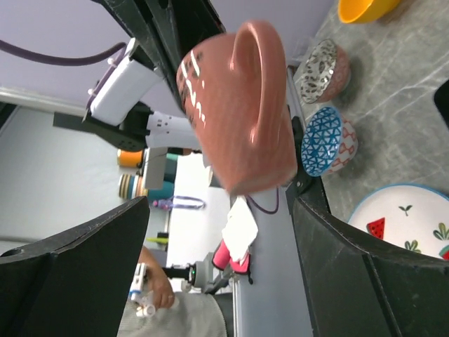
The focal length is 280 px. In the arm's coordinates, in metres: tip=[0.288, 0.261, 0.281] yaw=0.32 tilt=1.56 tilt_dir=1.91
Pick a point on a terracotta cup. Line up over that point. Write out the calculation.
Terracotta cup: at (231, 78)
Going straight down, the gripper lands: right of the picture
Error right in the picture: about 0.037 m, after correcting for the viewing angle (in raw pixels, the point is left of the landing spot)
Error up in the picture: about 0.058 m
Picture right, in the arm's axes = (cos(yaw), sin(yaw)) = (cos(0.32), sin(0.32)) = (0.949, 0.315)
Picture up, in the arm's axes = (-sin(yaw), cos(yaw)) = (-0.315, 0.949)
Move = error right * picture right + error up * picture up = 0.037 * (0.949, 0.315) + 0.058 * (-0.315, 0.949) = (0.017, 0.067) m
Target = tip + move = (0.288, 0.261) + (0.017, 0.067) = (0.305, 0.328) m
Length of the move = sqrt(0.017^2 + 0.067^2) = 0.069 m
Lined up before the move (within 0.02 m)? 0.069 >= 0.02, so no
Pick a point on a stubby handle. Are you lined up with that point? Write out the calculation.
Stubby handle: at (259, 33)
Going straight down, the gripper lands: right of the picture
Error right in the picture: about 0.065 m, after correcting for the viewing angle (in raw pixels, the point is left of the landing spot)
Error up in the picture: about 0.062 m
Picture right, in the arm's axes = (cos(yaw), sin(yaw)) = (cos(0.32), sin(0.32)) = (0.949, 0.315)
Picture up, in the arm's axes = (-sin(yaw), cos(yaw)) = (-0.315, 0.949)
Move = error right * picture right + error up * picture up = 0.065 * (0.949, 0.315) + 0.062 * (-0.315, 0.949) = (0.042, 0.079) m
Target = tip + move = (0.288, 0.261) + (0.042, 0.079) = (0.330, 0.340) m
Length of the move = sqrt(0.042^2 + 0.079^2) = 0.089 m
Lined up (within 0.02 m)? 0.089 >= 0.02, so no
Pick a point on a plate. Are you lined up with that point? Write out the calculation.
Plate: at (405, 215)
Going straight down, the gripper lands: right of the picture
Error right in the picture: about -0.097 m
Error up in the picture: about 0.085 m
Picture right, in the arm's axes = (cos(yaw), sin(yaw)) = (cos(0.32), sin(0.32)) = (0.949, 0.315)
Picture up, in the arm's axes = (-sin(yaw), cos(yaw)) = (-0.315, 0.949)
Move = error right * picture right + error up * picture up = -0.097 * (0.949, 0.315) + 0.085 * (-0.315, 0.949) = (-0.119, 0.050) m
Target = tip + move = (0.288, 0.261) + (-0.119, 0.050) = (0.169, 0.311) m
Length of the move = sqrt((-0.119)^2 + 0.050^2) = 0.129 m
Lined up (within 0.02 m)? 0.129 >= 0.02, so no
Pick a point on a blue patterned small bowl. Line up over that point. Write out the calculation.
Blue patterned small bowl: at (330, 145)
Going straight down, the gripper lands: right of the picture
Error right in the picture: about -0.170 m
Error up in the picture: about 0.262 m
Picture right, in the arm's axes = (cos(yaw), sin(yaw)) = (cos(0.32), sin(0.32)) = (0.949, 0.315)
Picture up, in the arm's axes = (-sin(yaw), cos(yaw)) = (-0.315, 0.949)
Move = error right * picture right + error up * picture up = -0.170 * (0.949, 0.315) + 0.262 * (-0.315, 0.949) = (-0.244, 0.195) m
Target = tip + move = (0.288, 0.261) + (-0.244, 0.195) = (0.044, 0.456) m
Length of the move = sqrt((-0.244)^2 + 0.195^2) = 0.312 m
Lined up before the move (within 0.02 m)? 0.312 >= 0.02, so no
